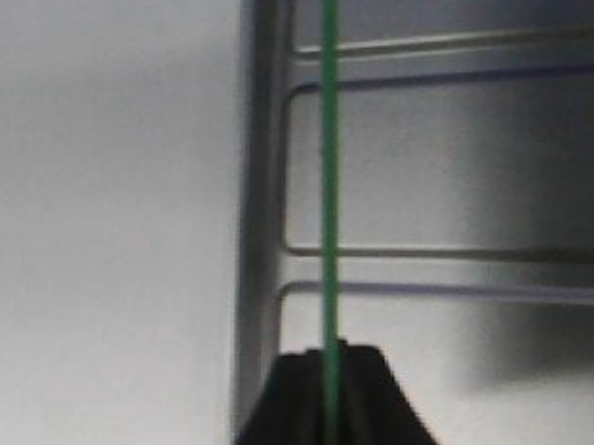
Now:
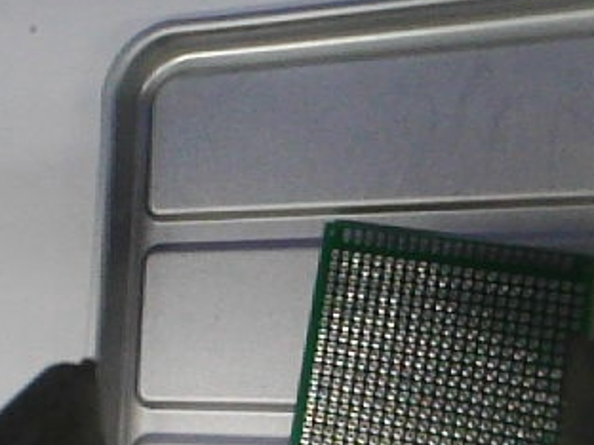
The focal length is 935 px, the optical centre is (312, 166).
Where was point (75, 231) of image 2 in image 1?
[215, 72]
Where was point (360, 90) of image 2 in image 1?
out of view
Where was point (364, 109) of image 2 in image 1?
out of view
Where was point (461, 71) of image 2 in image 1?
out of view
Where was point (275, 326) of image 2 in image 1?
[430, 166]
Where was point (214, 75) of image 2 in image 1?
out of view
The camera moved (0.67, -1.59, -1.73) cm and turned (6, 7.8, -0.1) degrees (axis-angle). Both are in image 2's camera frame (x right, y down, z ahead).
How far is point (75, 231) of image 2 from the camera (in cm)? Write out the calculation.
In image 1: (215, 72)
Lens distortion: small
Corrected for the turn = (215, 72) rotated by (-6, -7.8, 0.1) degrees = (84, 169)
Parallax in y = 169 - 231 = -62 px
Pixels from centre = 169 - 166 = 3 px
Depth = (focal length * move down - pixels from centre * move ahead) / parallax = (935 * (-1.59) - 3 * (-1.73)) / (-62) = (-1486.65 - (-5.19)) / (-62) = -1481.46 / (-62) = 23.9 cm
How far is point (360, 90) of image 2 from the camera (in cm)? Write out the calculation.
In image 1: out of view, so can't triangulate
Depth: about 22.3 cm
